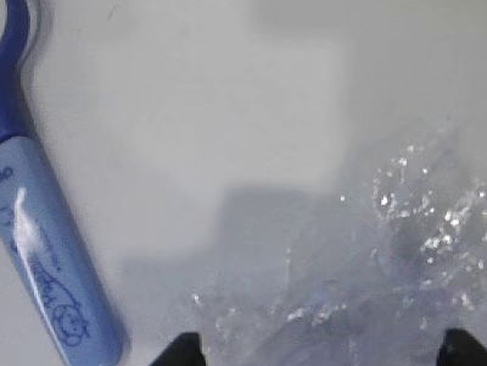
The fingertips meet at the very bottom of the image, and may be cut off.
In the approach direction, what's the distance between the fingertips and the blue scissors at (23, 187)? 5.4 cm
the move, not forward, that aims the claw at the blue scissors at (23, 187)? left by 7.8 cm, then up by 1.5 cm
